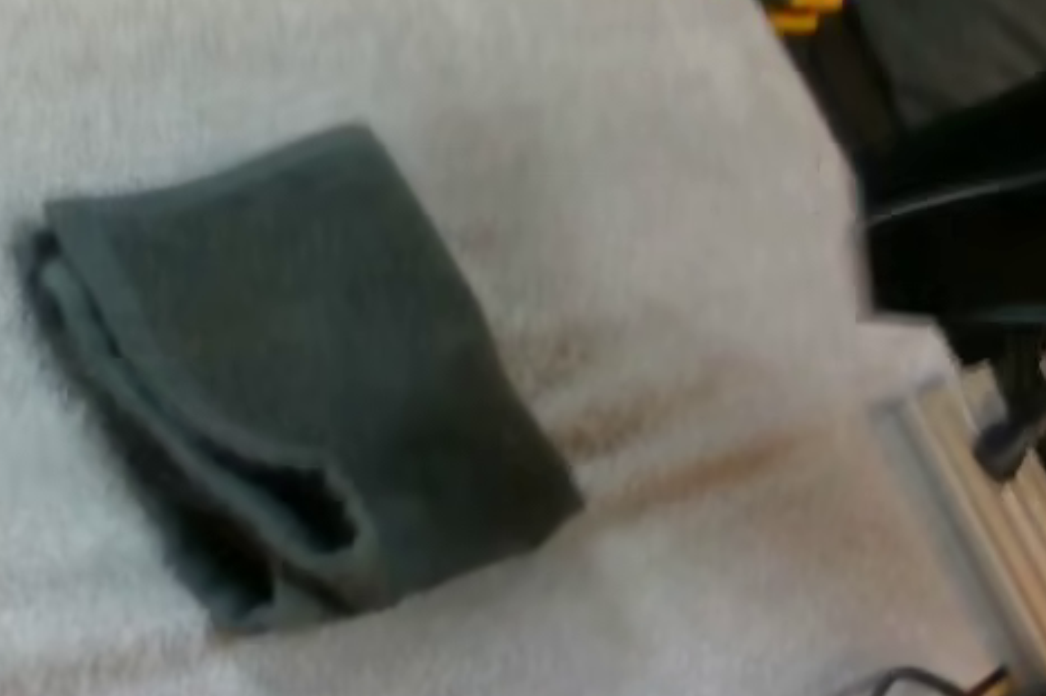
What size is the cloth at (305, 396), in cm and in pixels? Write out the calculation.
Real span ≈ 15.3 cm
Edge pixels: (192, 183), (410, 592)
Span in pixels = √((410 - 192)² + (592 - 183)²) = 463 px
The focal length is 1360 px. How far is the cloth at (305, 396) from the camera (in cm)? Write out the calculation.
Depth = focal length × real span / span in pixels = 1360 × 15.3 / 463 = 44.9 cm
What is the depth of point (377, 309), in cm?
46.8
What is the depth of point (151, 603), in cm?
38.5
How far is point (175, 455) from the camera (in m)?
0.399
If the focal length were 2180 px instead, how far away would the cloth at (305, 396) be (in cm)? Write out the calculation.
Depth = focal length × real span / span in pixels = 2180 × 15.3 / 463 = 72.0 cm
